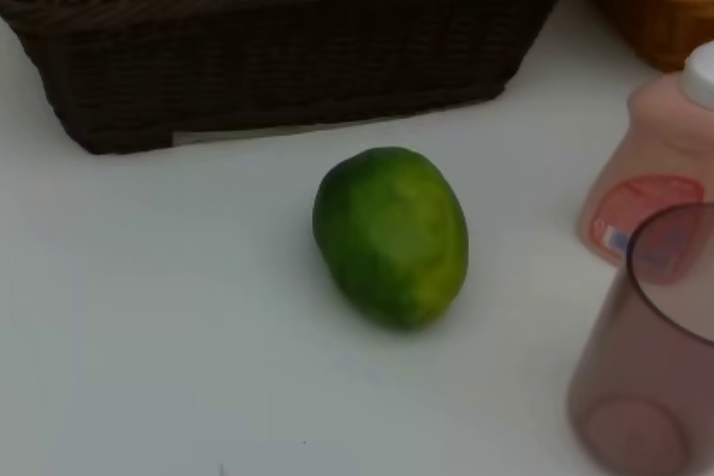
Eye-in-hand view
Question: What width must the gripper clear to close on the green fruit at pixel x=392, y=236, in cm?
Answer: 6.2

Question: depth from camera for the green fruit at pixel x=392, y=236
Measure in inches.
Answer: 17.3

